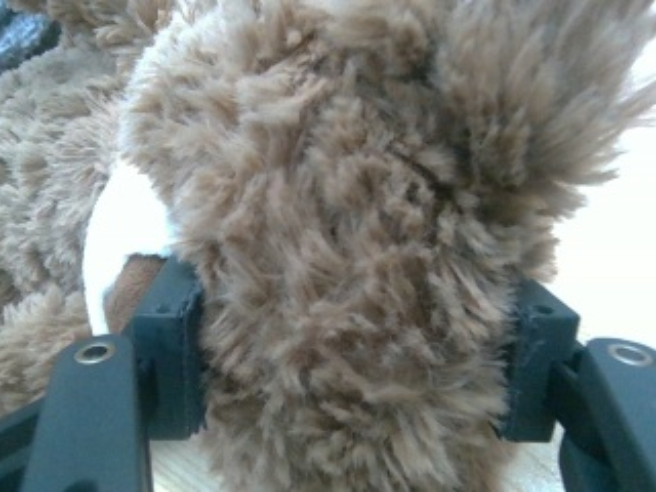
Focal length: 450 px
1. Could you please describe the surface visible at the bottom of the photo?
Only a little of it shows, and it is a pale, light-coloured surface.
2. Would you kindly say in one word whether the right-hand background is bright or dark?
Bright
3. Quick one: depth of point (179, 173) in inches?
3.4 in from the camera.
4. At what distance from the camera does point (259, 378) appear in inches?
That's 3.2 in.
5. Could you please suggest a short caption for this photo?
Gripper around brown plush fur
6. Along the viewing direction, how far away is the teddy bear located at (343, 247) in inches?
It's about 3.1 in away.
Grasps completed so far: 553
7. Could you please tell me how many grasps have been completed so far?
So far, 553 grasps have been completed.
